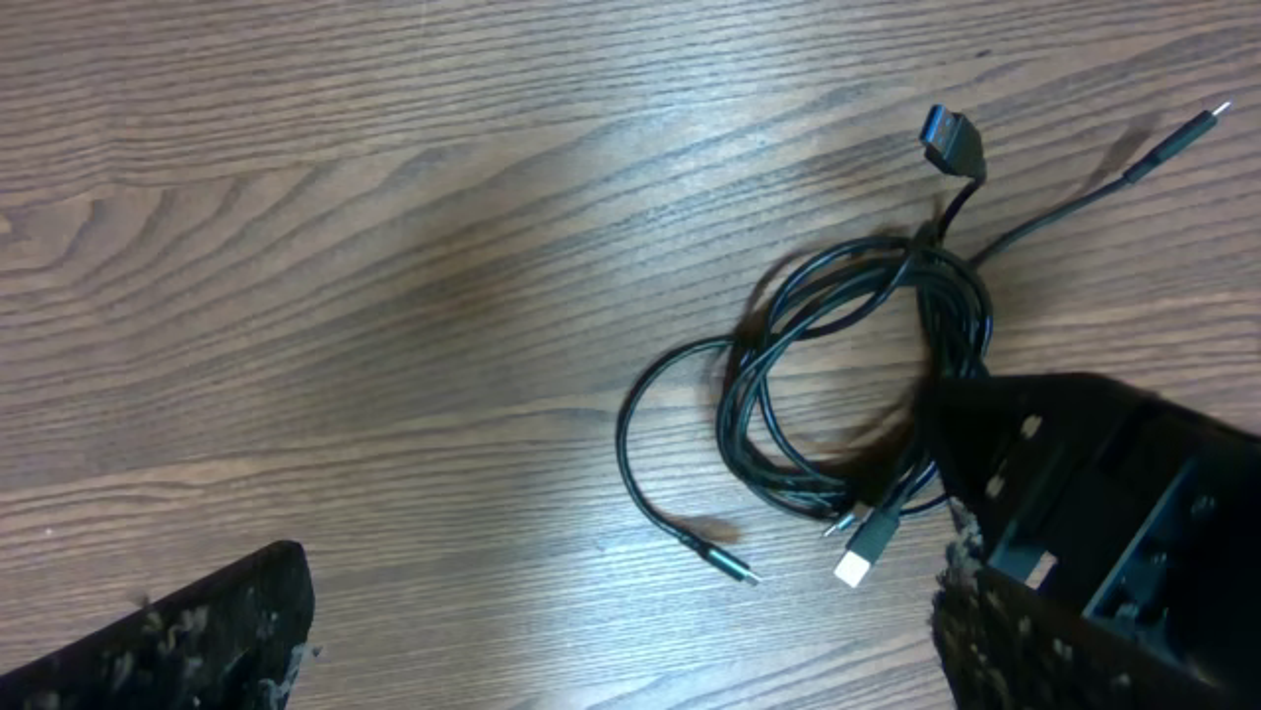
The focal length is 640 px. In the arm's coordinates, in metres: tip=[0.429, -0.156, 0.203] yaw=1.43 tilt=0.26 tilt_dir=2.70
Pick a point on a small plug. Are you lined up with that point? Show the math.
Small plug: at (877, 529)
Going straight down, the gripper lands at: (595, 335)
Gap right in the picture: about 0.138 m
Gap up in the picture: about -0.095 m
Picture right, in the arm's axes = (cos(yaw), sin(yaw)) = (cos(1.43), sin(1.43)) = (0.140, 0.990)
Picture up, in the arm's axes = (-sin(yaw), cos(yaw)) = (-0.990, 0.140)
Move = gap right * picture right + gap up * picture up = 0.138 * (0.140, 0.990) + (-0.095) * (-0.990, 0.140) = (0.113, 0.123) m
Goal = tip + move = (0.429, -0.156) + (0.113, 0.123) = (0.542, -0.033) m
Length of the move = sqrt(0.113^2 + 0.123^2) = 0.167 m
Lined up (within 0.02 m)? 0.167 >= 0.02, so no
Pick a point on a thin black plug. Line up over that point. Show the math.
Thin black plug: at (1196, 127)
Going straight down, the gripper lands at: (595, 335)
Gap right in the picture: about 0.275 m
Gap up in the picture: about 0.098 m
Picture right, in the arm's axes = (cos(yaw), sin(yaw)) = (cos(1.43), sin(1.43)) = (0.140, 0.990)
Picture up, in the arm's axes = (-sin(yaw), cos(yaw)) = (-0.990, 0.140)
Move = gap right * picture right + gap up * picture up = 0.275 * (0.140, 0.990) + 0.098 * (-0.990, 0.140) = (-0.059, 0.286) m
Goal = tip + move = (0.429, -0.156) + (-0.059, 0.286) = (0.370, 0.130) m
Length of the move = sqrt((-0.059)^2 + 0.286^2) = 0.292 m
Lined up before moving (within 0.02 m)? 0.292 >= 0.02, so no
